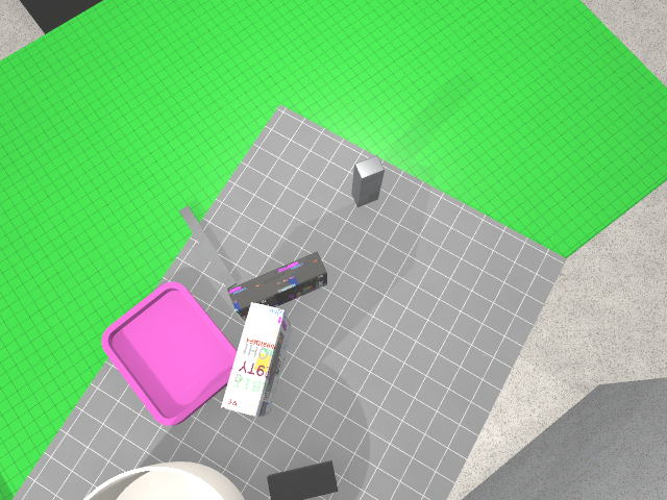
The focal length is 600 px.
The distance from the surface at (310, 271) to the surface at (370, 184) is 5 inches.
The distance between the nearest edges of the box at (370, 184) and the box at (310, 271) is 3 inches.
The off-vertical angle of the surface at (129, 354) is 90 deg.
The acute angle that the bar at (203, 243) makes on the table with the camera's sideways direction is 57 deg.
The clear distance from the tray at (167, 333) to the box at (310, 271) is 1 inch.
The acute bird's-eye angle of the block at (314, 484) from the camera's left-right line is 12 deg.
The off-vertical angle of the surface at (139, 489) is 90 deg.
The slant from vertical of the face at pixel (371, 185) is 0 deg.
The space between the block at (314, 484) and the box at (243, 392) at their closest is 2 inches.
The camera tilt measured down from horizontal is 75 deg.
